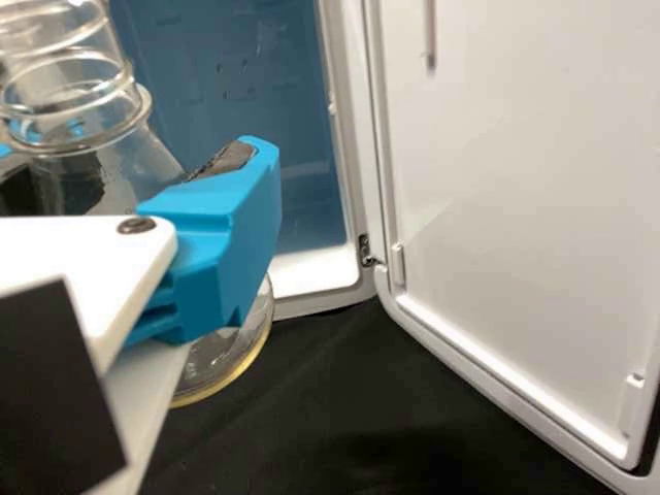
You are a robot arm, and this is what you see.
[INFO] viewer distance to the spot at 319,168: 0.575 m
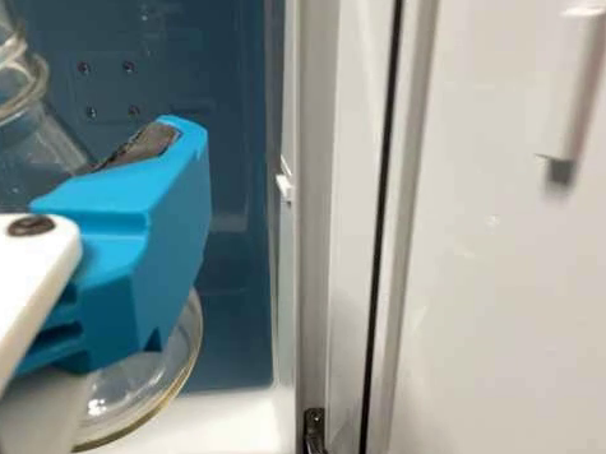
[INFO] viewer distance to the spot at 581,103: 0.139 m
